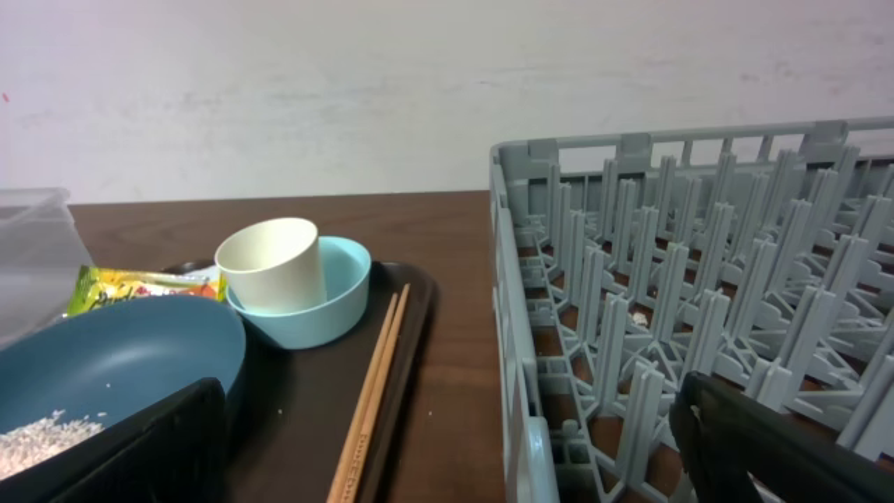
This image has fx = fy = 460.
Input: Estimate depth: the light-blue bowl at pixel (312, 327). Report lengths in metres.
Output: 0.347
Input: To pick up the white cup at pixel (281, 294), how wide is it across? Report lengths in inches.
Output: 2.6
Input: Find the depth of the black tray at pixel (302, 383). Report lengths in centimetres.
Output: 33.4
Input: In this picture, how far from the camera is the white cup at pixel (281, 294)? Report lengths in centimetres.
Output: 33.1
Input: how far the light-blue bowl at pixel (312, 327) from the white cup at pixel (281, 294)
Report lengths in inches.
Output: 1.4
